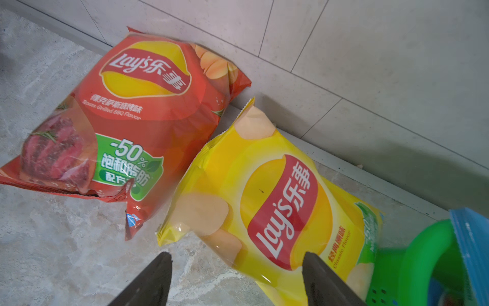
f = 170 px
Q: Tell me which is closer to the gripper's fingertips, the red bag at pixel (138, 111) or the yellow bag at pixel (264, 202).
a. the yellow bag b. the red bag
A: a
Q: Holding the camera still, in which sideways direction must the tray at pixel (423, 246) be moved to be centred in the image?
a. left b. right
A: a
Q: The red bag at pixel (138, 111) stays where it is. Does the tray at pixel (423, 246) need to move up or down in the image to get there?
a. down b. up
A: b
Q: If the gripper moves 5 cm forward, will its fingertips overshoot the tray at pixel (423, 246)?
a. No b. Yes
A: b
